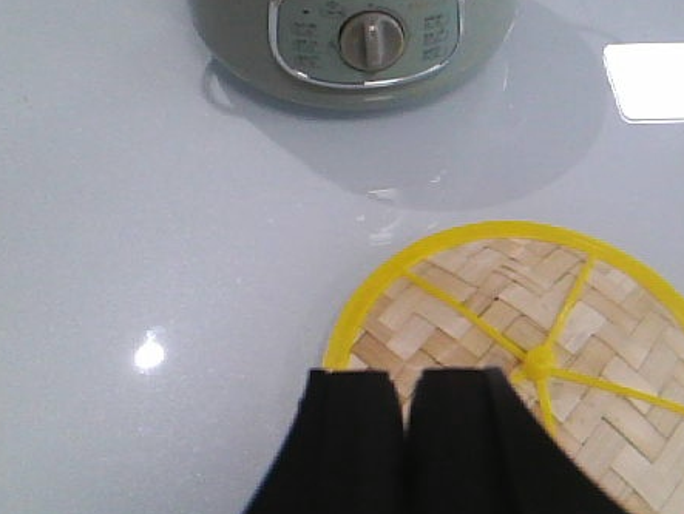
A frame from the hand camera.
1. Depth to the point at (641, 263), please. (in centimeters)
44 cm.
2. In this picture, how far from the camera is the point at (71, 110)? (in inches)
The point at (71, 110) sits about 22 in away.
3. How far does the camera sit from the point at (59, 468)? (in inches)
Approximately 16 in.
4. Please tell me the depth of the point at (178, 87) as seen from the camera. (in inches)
Around 22 in.
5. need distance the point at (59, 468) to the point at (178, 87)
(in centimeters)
Straight line: 28 cm.
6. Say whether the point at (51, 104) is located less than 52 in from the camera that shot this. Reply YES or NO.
YES
